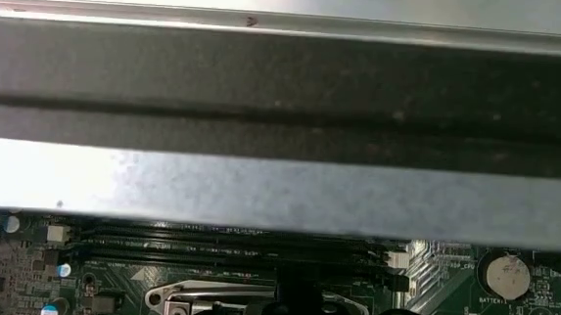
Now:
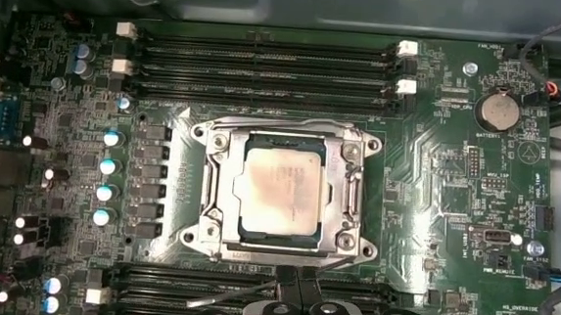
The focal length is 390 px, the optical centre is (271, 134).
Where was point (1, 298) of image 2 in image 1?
out of view
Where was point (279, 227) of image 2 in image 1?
out of view
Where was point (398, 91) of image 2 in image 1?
[388, 264]
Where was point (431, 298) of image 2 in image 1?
out of view
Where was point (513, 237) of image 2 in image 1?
out of view
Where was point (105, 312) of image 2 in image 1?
out of view
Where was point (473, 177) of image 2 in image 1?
out of view
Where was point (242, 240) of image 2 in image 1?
out of view
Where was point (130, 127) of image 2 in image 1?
[75, 292]
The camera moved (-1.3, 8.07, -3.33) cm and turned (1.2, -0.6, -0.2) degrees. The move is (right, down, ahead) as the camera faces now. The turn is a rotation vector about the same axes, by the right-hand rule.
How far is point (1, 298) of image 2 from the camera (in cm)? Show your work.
Same point in image 1: out of view, so can't triangulate
Depth ≈ 19.0 cm
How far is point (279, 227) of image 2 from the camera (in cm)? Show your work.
Same point in image 1: out of view, so can't triangulate
Depth ≈ 19.7 cm
